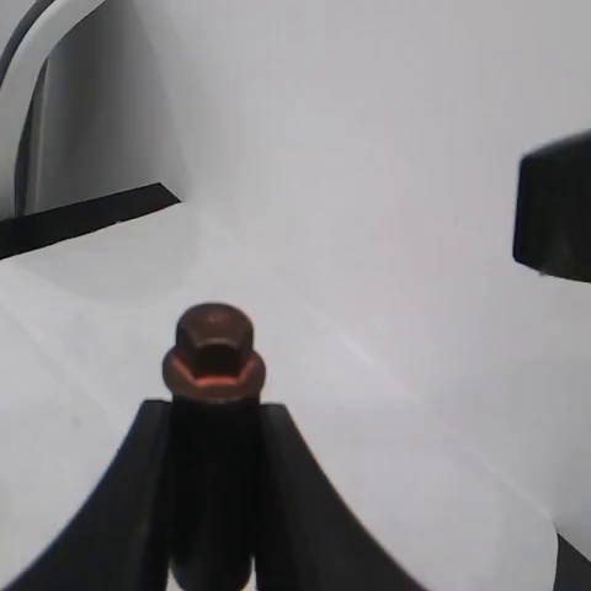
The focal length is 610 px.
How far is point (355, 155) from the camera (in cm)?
56.0
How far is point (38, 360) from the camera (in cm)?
44.6
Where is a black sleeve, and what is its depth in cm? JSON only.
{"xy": [209, 493], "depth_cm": 10.4}
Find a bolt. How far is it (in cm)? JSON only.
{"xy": [217, 358], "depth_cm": 10.1}
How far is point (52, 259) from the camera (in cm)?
54.8
